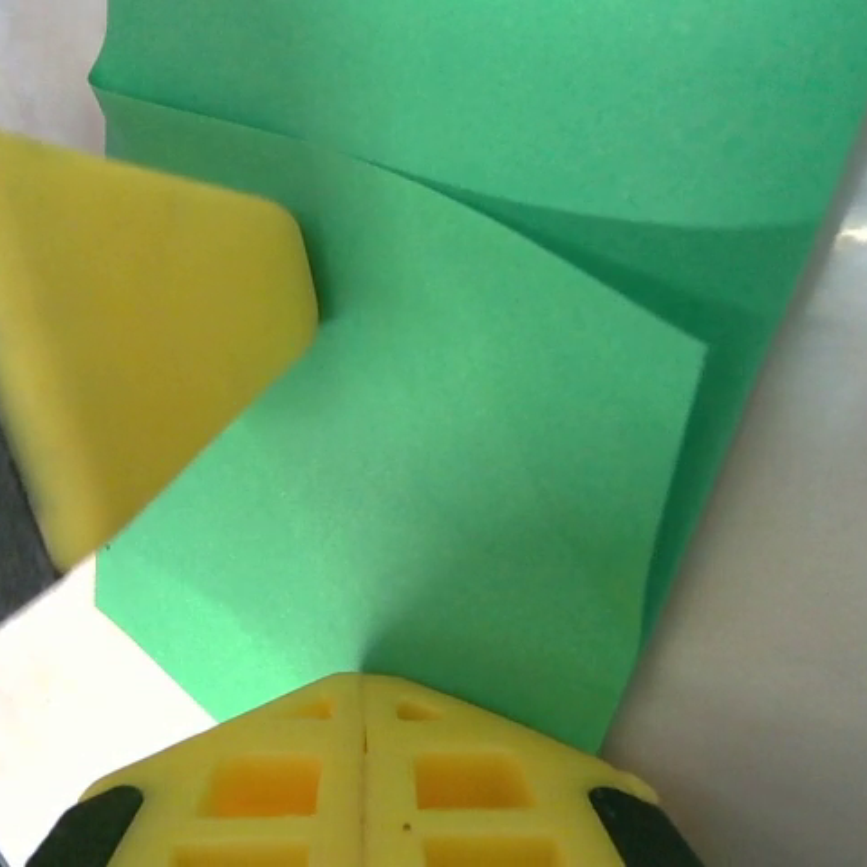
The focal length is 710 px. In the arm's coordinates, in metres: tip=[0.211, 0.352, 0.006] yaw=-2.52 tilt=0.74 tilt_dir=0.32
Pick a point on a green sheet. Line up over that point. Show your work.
Green sheet: at (468, 533)
Where the gripper would land: (375, 707)
Gap right in the image ~ 0.014 m
Gap up in the image ~ 0.028 m
Image right, in the arm's axes = (cos(yaw), sin(yaw)) = (cos(-2.52), sin(-2.52)) = (-0.813, -0.582)
Image up, in the arm's axes = (-sin(yaw), cos(yaw)) = (0.582, -0.813)
Move = gap right * image right + gap up * image up = 0.014 * (-0.813, -0.582) + 0.028 * (0.582, -0.813) = (0.005, -0.031) m
New position = tip + move = (0.211, 0.352) + (0.005, -0.031) = (0.216, 0.321) m
Distance to move = sqrt(0.005**2 + (-0.031)**2) = 0.031 m
Lined up already (within 0.02 m)? 0.031 >= 0.02, so no
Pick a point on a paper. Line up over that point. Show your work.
Paper: at (432, 510)
Where the gripper would land: (375, 707)
Gap right in the image ~ 0.009 m
Gap up in the image ~ 0.030 m
Image right, in the arm's axes = (cos(yaw), sin(yaw)) = (cos(-2.52), sin(-2.52)) = (-0.813, -0.582)
Image up, in the arm's axes = (-sin(yaw), cos(yaw)) = (0.582, -0.813)
Move = gap right * image right + gap up * image up = 0.009 * (-0.813, -0.582) + 0.030 * (0.582, -0.813) = (0.010, -0.030) m
New position = tip + move = (0.211, 0.352) + (0.010, -0.030) = (0.221, 0.322) m
Distance to move = sqrt(0.010**2 + (-0.030)**2) = 0.032 m
Lined up already (within 0.02 m)? 0.032 >= 0.02, so no
